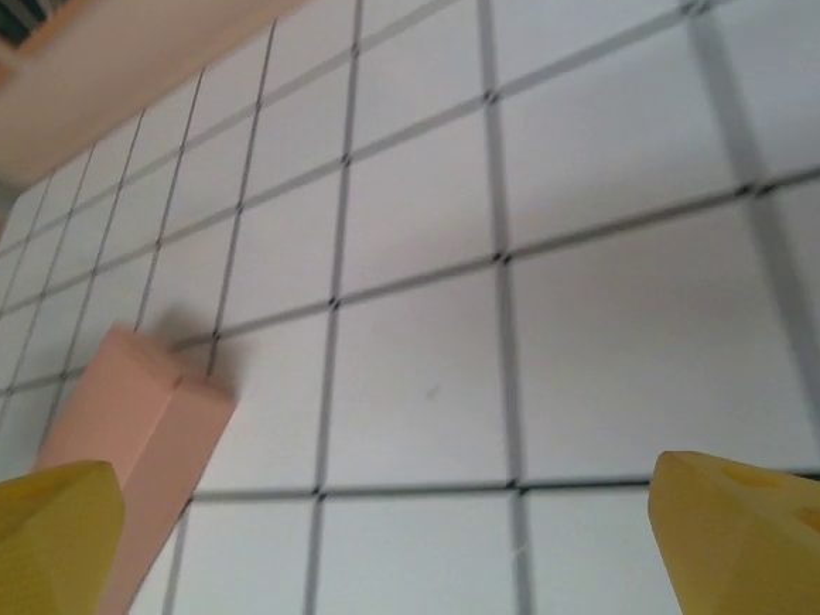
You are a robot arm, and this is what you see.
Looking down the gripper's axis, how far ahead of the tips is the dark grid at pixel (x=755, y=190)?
0.130 meters
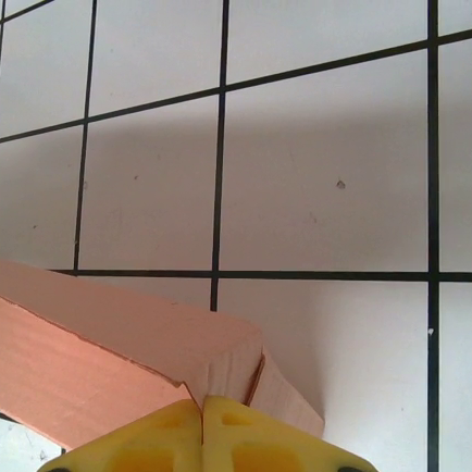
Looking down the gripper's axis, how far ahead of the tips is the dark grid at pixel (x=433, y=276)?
0.086 meters
